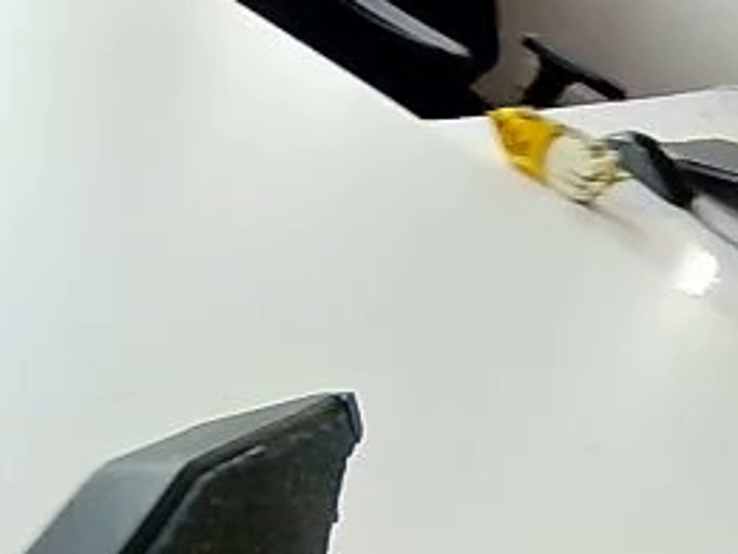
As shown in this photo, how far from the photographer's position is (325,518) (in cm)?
9.4

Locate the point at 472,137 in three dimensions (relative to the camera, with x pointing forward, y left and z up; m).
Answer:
(0.650, -0.077, 0.103)

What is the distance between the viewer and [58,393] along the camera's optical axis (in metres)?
0.270

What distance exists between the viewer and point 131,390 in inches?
11.08

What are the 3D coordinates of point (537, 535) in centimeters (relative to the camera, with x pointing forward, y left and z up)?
(28.5, -5.6, -8.8)

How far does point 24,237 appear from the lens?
33.1 centimetres

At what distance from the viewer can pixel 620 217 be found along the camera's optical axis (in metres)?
0.641

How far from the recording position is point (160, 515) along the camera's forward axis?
2.74 inches

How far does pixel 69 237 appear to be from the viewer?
34.1 centimetres

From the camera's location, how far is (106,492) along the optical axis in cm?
7.3

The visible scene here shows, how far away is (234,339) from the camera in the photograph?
322 millimetres
